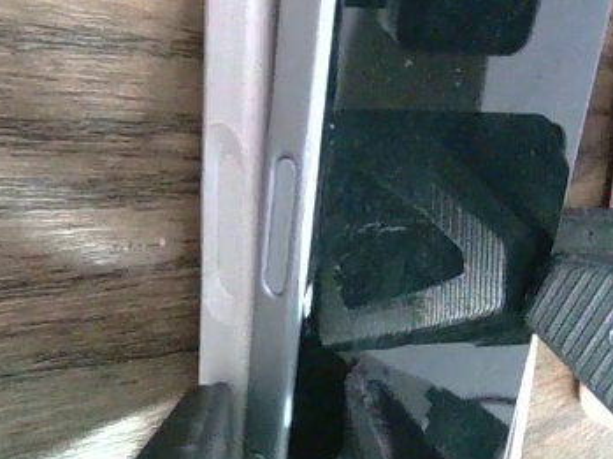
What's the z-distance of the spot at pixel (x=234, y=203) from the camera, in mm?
It's roughly 85 millimetres from the lens.
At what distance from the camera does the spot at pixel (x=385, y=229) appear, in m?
Maybe 0.091 metres.
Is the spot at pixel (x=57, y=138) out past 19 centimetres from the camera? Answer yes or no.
no
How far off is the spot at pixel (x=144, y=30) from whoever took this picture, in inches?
Depth: 3.3 inches.
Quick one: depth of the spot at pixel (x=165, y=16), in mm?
Roughly 85 millimetres.
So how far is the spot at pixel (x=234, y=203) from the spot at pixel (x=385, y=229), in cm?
2.1 centimetres
